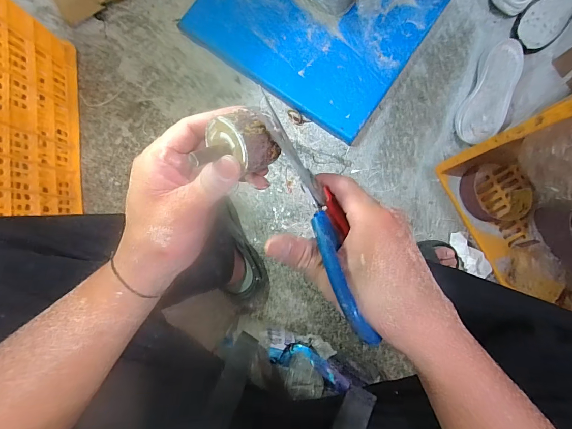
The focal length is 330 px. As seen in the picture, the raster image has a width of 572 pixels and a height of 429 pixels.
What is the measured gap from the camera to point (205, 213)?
238mm

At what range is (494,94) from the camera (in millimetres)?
741

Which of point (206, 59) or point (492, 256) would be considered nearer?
point (492, 256)

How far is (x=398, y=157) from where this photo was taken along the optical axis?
77.8cm

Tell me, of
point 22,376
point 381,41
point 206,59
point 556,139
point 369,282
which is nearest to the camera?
point 369,282

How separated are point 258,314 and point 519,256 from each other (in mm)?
622

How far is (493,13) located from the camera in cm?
77.0

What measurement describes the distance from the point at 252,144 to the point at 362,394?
0.31 m

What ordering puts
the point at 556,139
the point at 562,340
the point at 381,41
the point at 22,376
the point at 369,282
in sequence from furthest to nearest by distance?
the point at 381,41, the point at 556,139, the point at 562,340, the point at 22,376, the point at 369,282

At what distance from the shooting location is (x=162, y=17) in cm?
83.0

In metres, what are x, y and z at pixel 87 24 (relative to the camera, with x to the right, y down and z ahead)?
(-0.486, -0.469, 0.822)

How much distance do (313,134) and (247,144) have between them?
1.974ft

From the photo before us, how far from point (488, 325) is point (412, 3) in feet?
2.36

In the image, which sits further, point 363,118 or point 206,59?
point 206,59

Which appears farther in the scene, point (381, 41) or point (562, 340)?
point (381, 41)

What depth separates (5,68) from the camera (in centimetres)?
63.5

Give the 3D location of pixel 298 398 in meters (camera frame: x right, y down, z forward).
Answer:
(0.022, 0.296, 0.546)

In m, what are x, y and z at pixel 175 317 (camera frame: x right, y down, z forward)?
(-0.245, 0.231, 0.773)

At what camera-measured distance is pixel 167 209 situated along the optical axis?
0.736 feet

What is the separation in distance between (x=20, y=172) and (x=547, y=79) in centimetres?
116.6

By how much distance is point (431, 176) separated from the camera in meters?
0.77

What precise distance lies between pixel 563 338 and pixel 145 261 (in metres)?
0.42

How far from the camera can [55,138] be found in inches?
31.21
